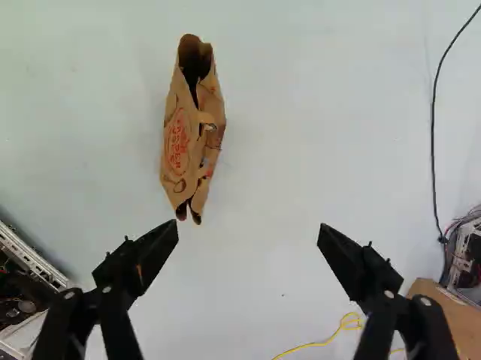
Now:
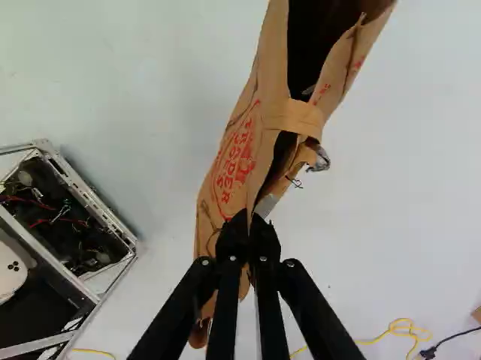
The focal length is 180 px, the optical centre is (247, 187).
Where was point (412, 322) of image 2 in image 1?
[358, 316]
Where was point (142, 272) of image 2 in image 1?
hidden
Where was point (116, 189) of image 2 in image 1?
[41, 225]
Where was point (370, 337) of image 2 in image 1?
[324, 338]
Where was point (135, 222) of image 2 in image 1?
[66, 260]
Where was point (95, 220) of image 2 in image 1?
[14, 263]
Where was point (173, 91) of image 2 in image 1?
[106, 120]
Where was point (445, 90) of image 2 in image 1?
[346, 119]
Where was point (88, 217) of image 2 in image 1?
[6, 261]
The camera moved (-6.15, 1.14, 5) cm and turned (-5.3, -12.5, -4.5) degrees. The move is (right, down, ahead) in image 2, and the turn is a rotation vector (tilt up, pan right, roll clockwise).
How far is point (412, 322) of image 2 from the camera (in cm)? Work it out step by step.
In image 1: (358, 316)
Lens distortion: too large to triangulate
Estimated depth: about 104.7 cm
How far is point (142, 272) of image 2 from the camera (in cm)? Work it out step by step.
In image 1: hidden, so can't triangulate
Estimated depth: about 90.6 cm
